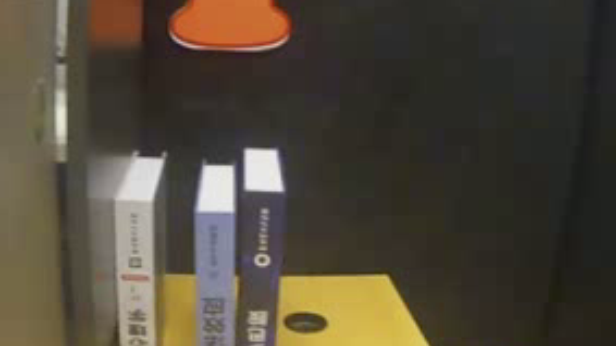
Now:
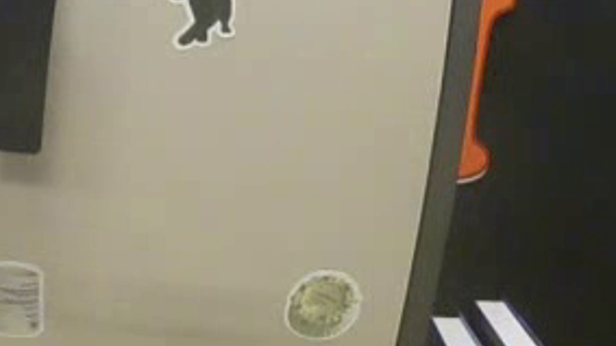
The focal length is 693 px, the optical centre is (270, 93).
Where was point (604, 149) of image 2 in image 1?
[403, 16]
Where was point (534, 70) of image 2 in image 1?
out of view
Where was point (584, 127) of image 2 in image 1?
out of view
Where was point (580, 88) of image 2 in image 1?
out of view
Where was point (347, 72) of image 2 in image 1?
out of view
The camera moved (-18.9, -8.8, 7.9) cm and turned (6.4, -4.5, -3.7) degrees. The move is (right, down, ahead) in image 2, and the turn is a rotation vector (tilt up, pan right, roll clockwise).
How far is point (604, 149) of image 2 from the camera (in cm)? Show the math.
Match in image 1: (403, 16)
Lens distortion: too large to triangulate
Estimated depth ≈ 87.3 cm
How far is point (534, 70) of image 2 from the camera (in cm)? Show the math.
Match in image 1: out of view, so can't triangulate
Estimated depth ≈ 86.8 cm
